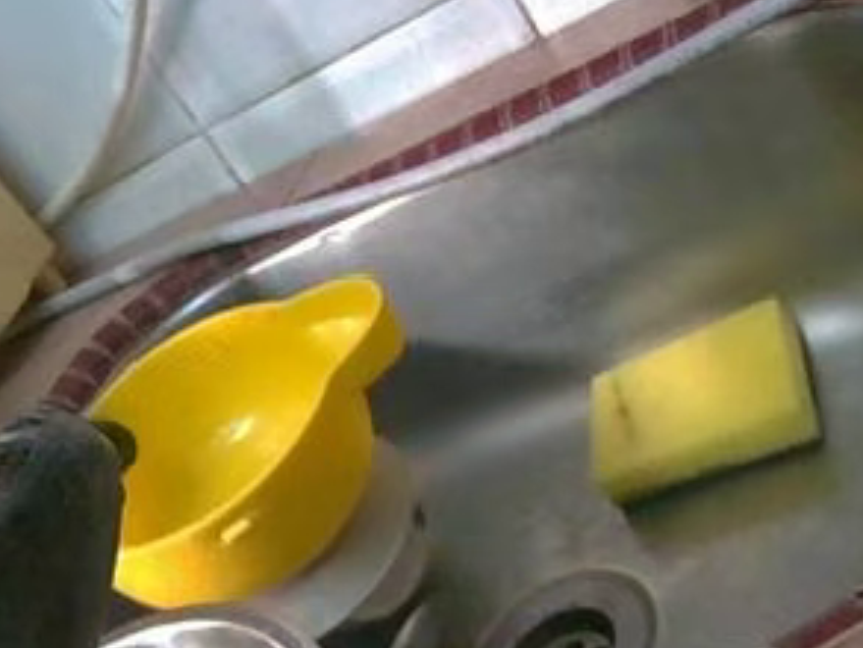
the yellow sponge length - 9.7 centimeters
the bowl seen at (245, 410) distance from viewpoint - 41.4 centimeters
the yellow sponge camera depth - 50.2 centimeters
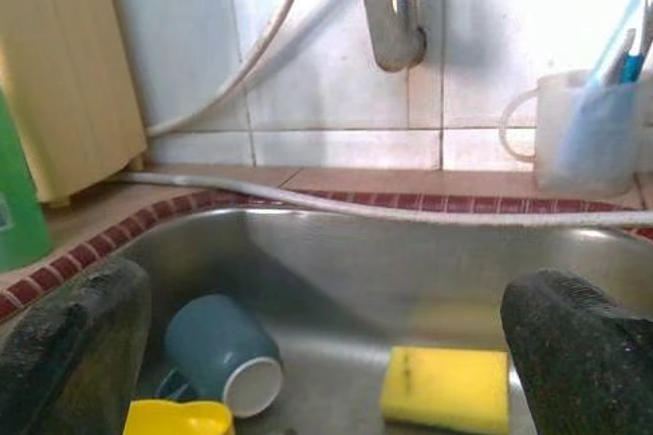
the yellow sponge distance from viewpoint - 42.2 centimeters
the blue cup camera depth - 43.0 centimeters
